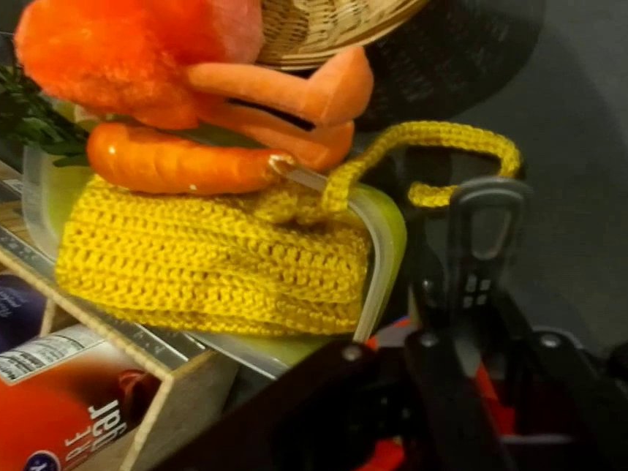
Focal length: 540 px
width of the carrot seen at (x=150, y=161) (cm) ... 2.6
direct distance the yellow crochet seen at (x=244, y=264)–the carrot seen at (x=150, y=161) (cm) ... 6.9
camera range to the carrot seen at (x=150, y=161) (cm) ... 26.6
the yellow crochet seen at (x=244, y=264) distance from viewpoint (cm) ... 28.6
